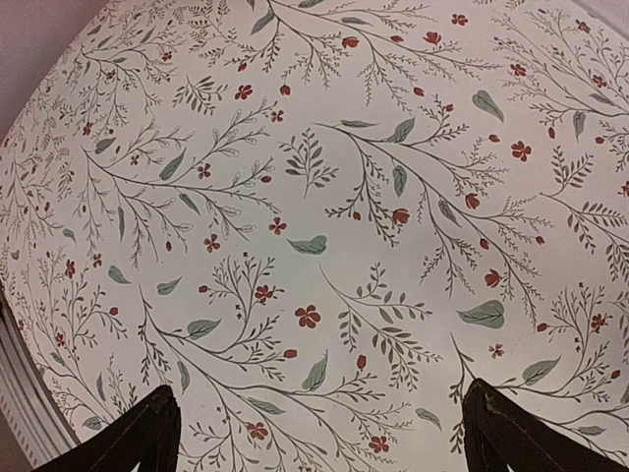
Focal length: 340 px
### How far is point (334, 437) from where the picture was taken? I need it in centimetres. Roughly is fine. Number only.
20

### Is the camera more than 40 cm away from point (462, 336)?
Nope

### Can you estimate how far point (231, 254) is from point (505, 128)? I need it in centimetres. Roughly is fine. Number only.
23

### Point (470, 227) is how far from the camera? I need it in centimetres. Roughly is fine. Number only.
21

